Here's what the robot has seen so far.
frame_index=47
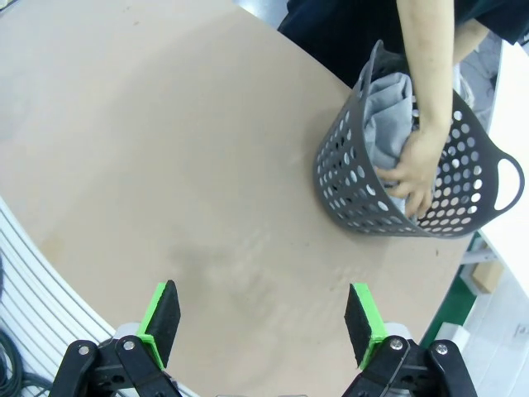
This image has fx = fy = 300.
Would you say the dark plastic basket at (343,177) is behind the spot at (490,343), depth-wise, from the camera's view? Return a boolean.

False

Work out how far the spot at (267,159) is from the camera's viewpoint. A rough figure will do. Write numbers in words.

Forty-seven centimetres

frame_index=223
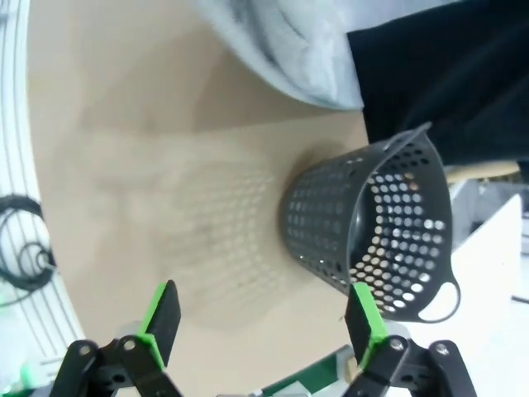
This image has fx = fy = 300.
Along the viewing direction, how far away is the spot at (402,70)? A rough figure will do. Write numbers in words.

Forty-seven centimetres

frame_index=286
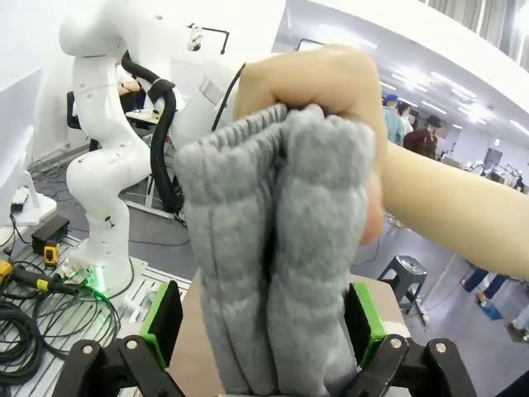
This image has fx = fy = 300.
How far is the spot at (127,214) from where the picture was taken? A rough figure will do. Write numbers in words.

Seventy centimetres

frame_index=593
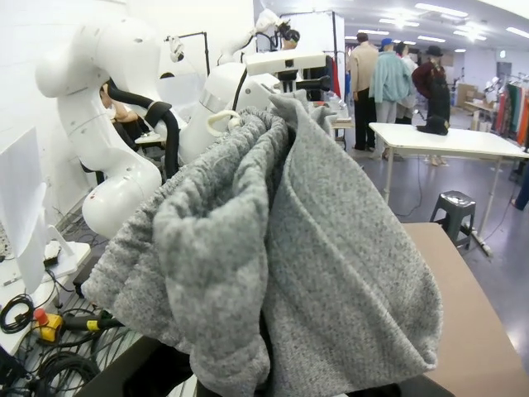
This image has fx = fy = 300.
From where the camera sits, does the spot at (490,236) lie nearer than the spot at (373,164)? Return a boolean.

True

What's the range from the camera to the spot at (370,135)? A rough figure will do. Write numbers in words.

Four hundred fourteen centimetres

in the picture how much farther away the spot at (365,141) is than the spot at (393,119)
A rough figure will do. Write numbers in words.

Fifty-eight centimetres

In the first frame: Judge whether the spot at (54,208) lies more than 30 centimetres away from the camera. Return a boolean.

True

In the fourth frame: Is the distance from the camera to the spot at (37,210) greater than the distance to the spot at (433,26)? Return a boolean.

False

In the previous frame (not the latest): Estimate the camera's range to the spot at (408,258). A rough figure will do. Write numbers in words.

Two hundred twenty-one centimetres

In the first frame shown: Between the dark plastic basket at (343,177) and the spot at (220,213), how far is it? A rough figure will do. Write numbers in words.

Nineteen centimetres

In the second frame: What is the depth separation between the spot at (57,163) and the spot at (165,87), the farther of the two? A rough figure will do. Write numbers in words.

Six centimetres

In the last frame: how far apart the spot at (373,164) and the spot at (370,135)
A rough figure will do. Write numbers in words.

Sixty-six centimetres

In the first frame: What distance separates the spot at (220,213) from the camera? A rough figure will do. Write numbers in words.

Forty-four centimetres

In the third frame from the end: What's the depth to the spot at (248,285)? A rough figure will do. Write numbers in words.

Forty-seven centimetres

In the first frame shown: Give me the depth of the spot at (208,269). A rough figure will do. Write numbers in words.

Forty-two centimetres

